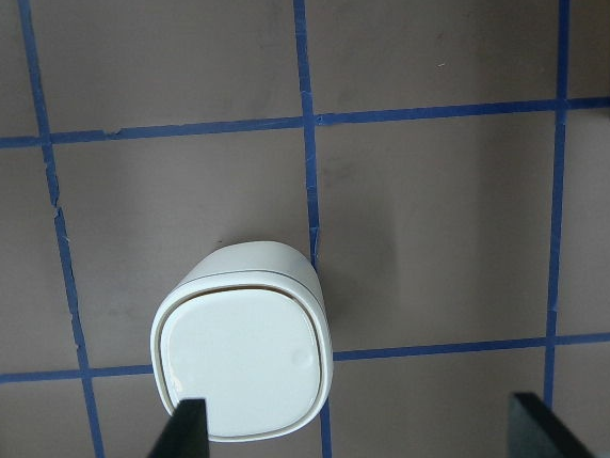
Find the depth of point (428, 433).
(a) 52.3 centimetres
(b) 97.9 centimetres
a

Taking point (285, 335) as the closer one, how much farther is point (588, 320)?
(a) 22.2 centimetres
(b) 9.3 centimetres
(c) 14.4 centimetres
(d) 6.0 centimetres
c

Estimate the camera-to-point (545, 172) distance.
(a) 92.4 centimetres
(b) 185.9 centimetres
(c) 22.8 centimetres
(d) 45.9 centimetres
d

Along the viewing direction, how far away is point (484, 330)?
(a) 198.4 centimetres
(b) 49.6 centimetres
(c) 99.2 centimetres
b

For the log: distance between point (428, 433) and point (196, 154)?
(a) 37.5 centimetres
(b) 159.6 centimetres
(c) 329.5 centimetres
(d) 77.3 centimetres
a

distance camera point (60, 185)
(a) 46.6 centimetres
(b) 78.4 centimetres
a

